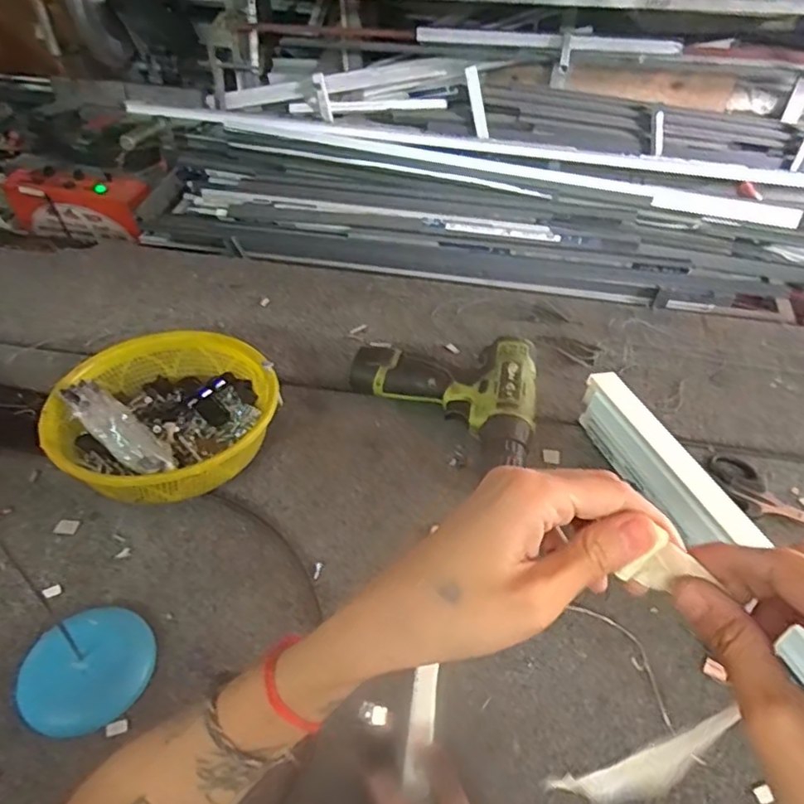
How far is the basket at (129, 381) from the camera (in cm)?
55.3
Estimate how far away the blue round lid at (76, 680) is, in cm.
41.0
